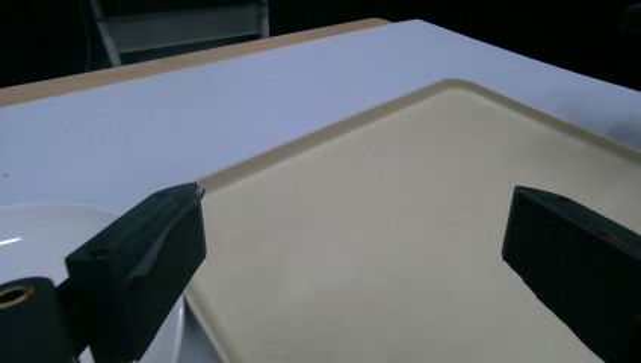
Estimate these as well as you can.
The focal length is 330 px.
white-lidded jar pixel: Not in view
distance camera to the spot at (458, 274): 20 cm
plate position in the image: (37, 233)
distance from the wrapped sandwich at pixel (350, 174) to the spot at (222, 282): No wrapped sandwich in view
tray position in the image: (424, 210)
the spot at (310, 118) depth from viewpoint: 33 cm
